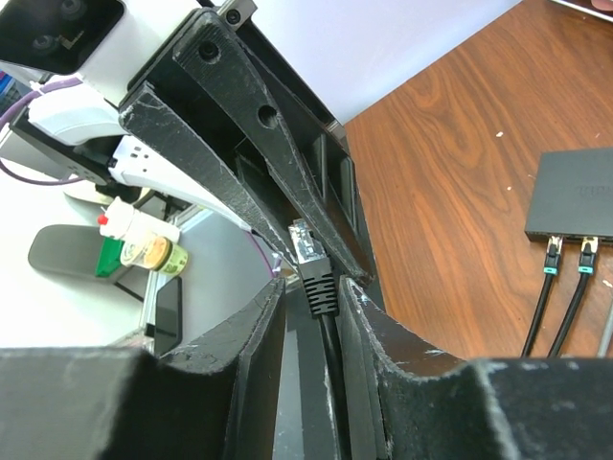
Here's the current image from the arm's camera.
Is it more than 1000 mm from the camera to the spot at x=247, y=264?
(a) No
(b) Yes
a
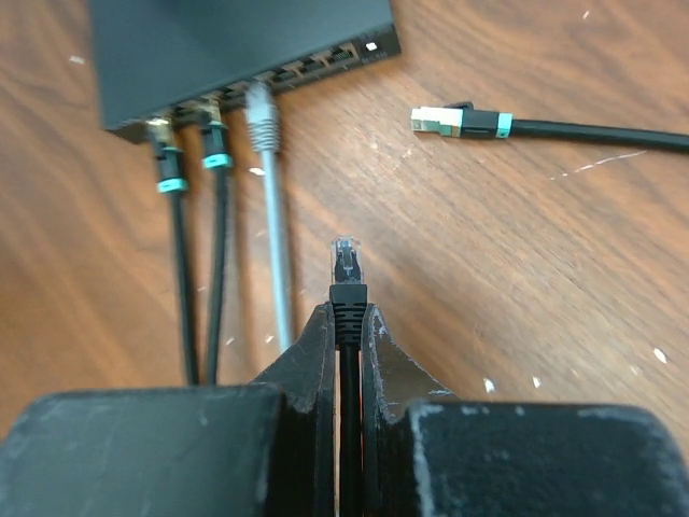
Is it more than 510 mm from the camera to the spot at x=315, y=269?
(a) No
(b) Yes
a
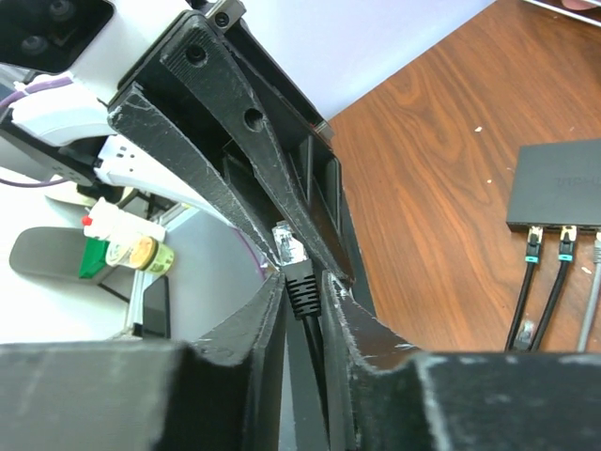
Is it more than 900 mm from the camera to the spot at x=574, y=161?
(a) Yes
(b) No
b
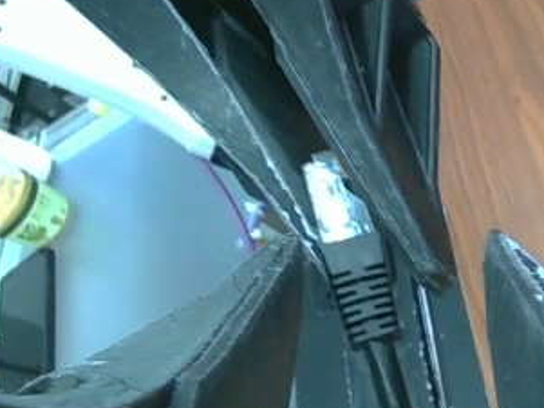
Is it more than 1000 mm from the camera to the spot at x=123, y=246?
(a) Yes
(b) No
b
